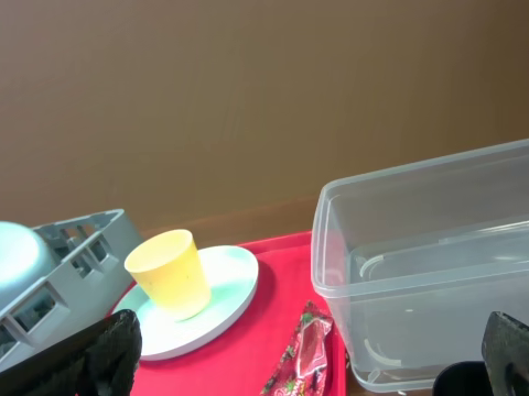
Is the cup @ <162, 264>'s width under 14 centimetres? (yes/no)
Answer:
Yes.
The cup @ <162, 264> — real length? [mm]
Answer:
101
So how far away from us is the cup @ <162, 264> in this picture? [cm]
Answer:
36.3
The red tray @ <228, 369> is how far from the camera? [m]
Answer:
0.330
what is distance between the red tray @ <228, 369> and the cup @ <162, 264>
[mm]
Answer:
122
